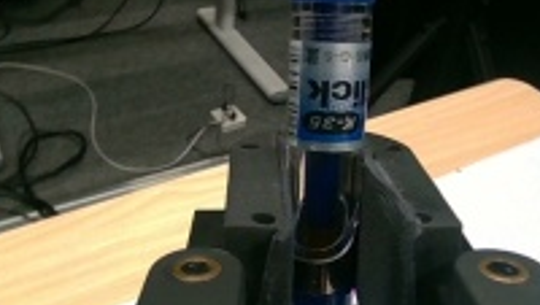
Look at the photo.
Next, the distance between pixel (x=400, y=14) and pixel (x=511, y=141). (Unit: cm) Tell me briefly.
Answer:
A straight line from pixel (x=400, y=14) to pixel (x=511, y=141) would be 93.4 cm long.
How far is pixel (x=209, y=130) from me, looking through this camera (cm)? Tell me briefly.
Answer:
Pixel (x=209, y=130) lies at roughly 151.3 cm from the camera.
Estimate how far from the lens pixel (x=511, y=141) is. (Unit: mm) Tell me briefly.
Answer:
In camera coordinates, pixel (x=511, y=141) has a depth of 509 mm.
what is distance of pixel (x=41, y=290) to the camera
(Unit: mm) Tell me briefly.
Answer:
Along the camera's viewing axis, pixel (x=41, y=290) is 346 mm out.
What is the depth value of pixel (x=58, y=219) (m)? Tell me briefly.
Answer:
From where the picture was taken, pixel (x=58, y=219) is about 0.390 m away.
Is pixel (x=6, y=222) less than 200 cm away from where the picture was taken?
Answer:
Yes.
